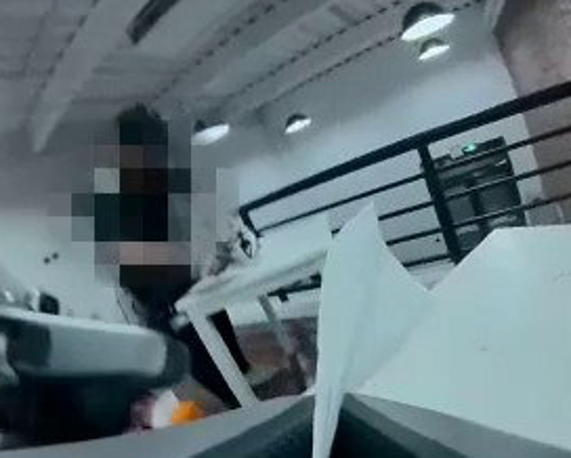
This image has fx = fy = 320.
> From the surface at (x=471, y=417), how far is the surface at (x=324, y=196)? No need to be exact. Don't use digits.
sixteen feet
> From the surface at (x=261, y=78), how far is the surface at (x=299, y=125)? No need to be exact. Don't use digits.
three feet
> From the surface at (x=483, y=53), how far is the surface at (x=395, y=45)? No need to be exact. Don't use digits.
five feet
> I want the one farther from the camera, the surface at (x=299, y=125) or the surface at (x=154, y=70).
the surface at (x=299, y=125)
